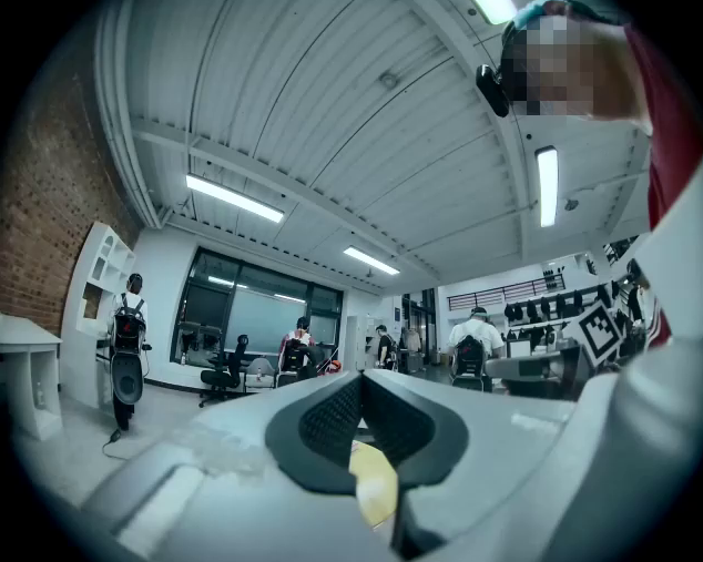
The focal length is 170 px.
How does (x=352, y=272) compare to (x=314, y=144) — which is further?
(x=352, y=272)

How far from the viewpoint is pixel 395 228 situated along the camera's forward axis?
2389 millimetres

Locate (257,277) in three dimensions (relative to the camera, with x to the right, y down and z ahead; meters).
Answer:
(-2.011, -0.077, 3.319)

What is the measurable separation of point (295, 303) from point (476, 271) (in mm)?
4064

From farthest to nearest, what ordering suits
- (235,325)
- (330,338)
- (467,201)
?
(330,338), (235,325), (467,201)

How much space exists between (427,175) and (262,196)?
79.41 inches

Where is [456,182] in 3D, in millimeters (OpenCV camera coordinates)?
(1130, -1082, 1479)

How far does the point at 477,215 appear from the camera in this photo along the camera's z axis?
1848 millimetres

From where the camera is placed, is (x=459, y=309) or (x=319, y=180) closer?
(x=319, y=180)

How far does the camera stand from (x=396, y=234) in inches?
99.15

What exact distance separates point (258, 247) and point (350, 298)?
2464 mm

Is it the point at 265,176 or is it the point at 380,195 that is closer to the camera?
the point at 265,176

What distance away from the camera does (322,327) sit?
395.5 centimetres

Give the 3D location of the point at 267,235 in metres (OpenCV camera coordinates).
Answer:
(-1.519, -0.830, 2.803)

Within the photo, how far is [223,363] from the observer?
2.456 m

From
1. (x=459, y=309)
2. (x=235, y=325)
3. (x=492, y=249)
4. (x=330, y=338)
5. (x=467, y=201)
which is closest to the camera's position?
(x=467, y=201)

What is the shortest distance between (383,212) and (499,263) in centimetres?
262.3

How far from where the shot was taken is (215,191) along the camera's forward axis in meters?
1.346

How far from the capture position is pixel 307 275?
375.2cm

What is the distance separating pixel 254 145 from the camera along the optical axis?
1.260 m

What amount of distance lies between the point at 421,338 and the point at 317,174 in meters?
5.530

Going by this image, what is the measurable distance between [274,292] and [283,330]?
871 mm

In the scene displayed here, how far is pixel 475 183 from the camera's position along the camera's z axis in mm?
1425
